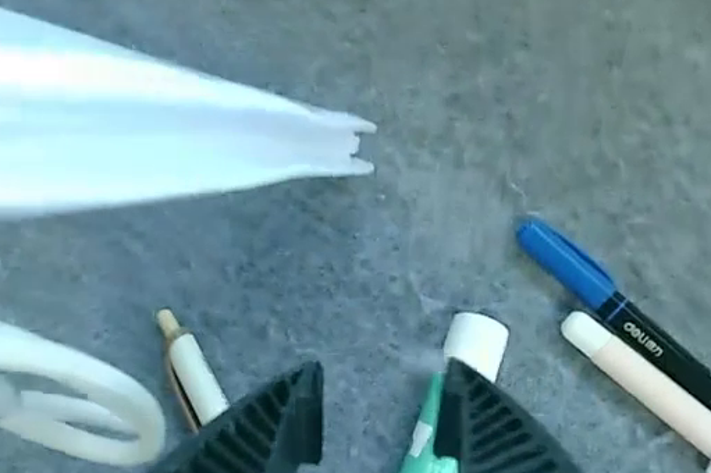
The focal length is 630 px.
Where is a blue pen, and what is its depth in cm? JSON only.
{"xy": [560, 256], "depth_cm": 22.9}
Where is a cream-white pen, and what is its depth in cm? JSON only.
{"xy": [202, 398], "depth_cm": 20.7}
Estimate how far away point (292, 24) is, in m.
0.29
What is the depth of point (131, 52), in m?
0.28
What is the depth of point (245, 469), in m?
0.10
